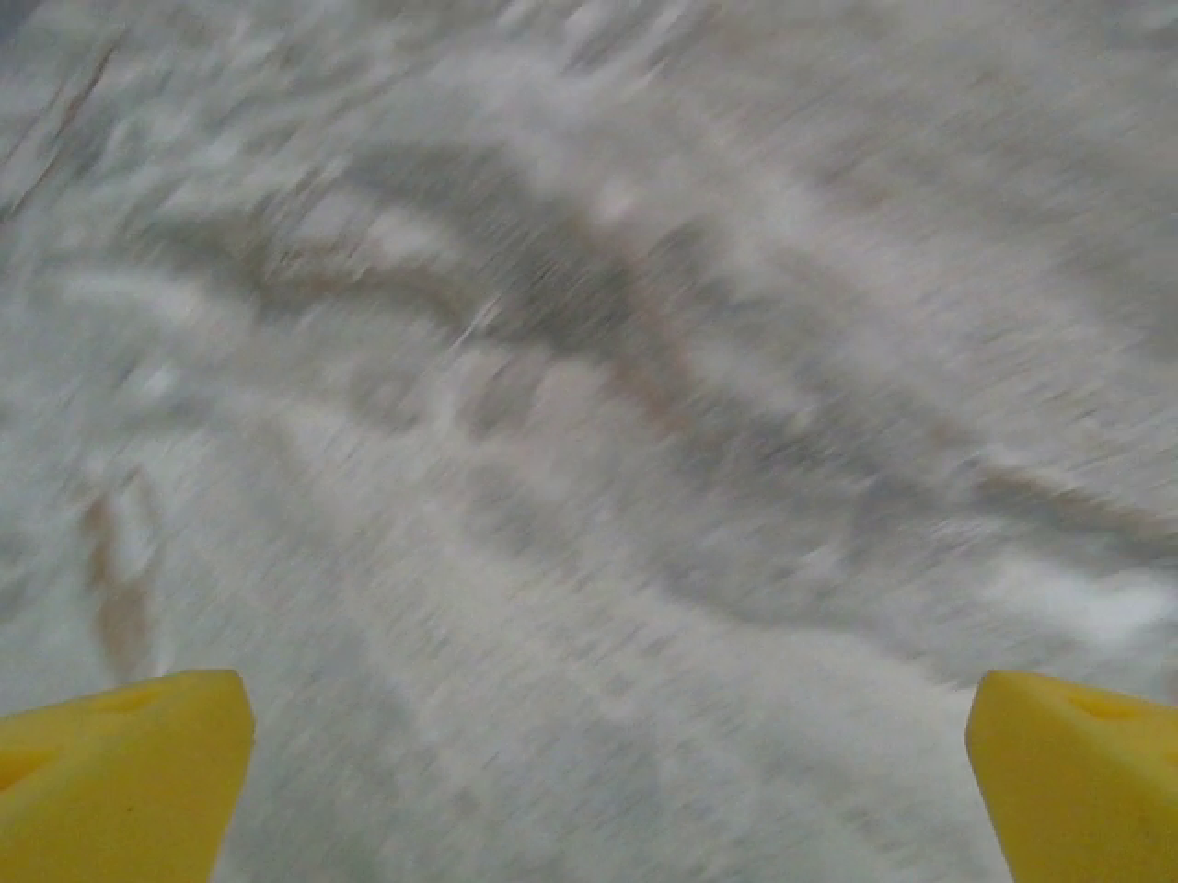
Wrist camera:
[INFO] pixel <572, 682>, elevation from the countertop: 0.000 m.
